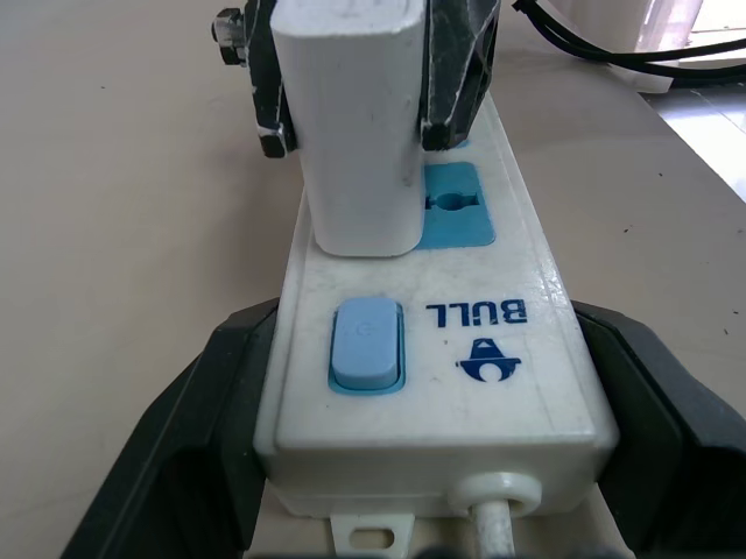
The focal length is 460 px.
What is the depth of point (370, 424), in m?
0.07
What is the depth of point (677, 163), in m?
0.18
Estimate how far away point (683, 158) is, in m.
0.18
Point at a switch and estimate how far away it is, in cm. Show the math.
Pixel: (366, 325)
Edge pixels: (332, 343), (399, 343)
Apparent size = 399 - 332 = 67 px
Actual size ≈ 1.2 cm
Distance = focal length × actual size / apparent size = 460 × 1.2 / 67 = 8.2 cm
